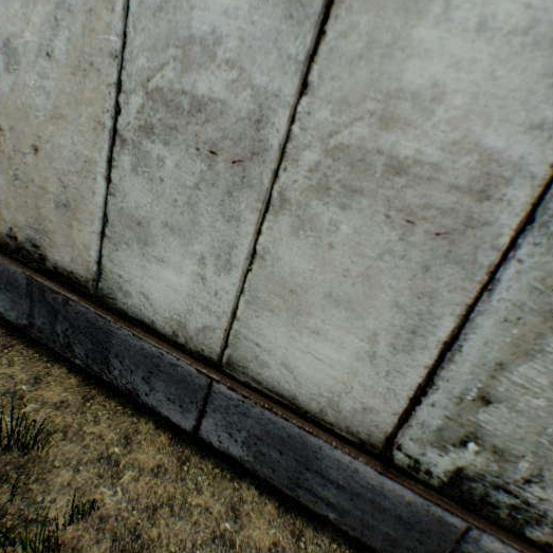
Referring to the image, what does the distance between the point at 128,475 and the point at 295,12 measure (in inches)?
124

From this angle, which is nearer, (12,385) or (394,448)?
(394,448)

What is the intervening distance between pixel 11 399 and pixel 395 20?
3.67m

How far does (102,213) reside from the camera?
7.99 feet

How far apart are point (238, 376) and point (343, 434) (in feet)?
2.62

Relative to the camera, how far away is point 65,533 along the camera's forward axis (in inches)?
83.5

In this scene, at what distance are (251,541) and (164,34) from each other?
10.9ft

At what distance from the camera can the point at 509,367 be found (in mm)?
1838

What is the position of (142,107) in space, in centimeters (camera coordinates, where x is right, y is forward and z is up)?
(-86, 206, 108)

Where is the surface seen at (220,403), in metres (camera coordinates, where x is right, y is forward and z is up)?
(-0.42, 2.56, -0.94)

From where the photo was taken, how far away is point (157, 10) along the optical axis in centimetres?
184

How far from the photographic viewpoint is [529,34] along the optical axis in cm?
139

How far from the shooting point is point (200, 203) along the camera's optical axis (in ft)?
7.02

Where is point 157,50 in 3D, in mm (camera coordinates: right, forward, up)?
(-713, 1917, 1351)

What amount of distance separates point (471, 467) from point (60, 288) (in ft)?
10.6

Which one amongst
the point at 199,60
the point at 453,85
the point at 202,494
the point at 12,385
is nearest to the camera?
the point at 453,85

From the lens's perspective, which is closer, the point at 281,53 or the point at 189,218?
the point at 281,53

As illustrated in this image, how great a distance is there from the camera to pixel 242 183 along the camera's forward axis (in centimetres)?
200

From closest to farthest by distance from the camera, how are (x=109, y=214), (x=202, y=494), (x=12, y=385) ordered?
(x=109, y=214), (x=202, y=494), (x=12, y=385)

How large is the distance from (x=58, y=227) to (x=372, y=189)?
2.41 m

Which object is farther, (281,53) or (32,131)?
(32,131)

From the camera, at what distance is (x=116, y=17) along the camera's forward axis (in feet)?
6.35

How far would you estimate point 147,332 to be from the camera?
2.65 meters
